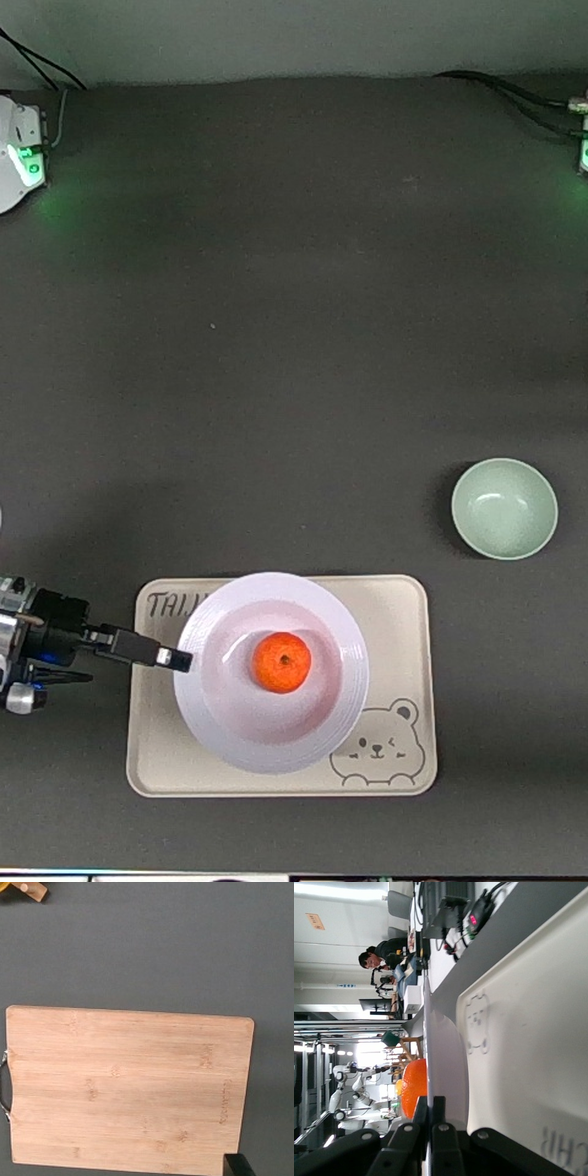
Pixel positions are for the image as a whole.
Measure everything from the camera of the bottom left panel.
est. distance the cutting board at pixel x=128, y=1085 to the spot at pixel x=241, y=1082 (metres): 0.16
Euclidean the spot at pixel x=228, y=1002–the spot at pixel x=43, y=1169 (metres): 0.37
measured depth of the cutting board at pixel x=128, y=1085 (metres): 0.57
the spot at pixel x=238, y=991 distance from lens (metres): 0.55
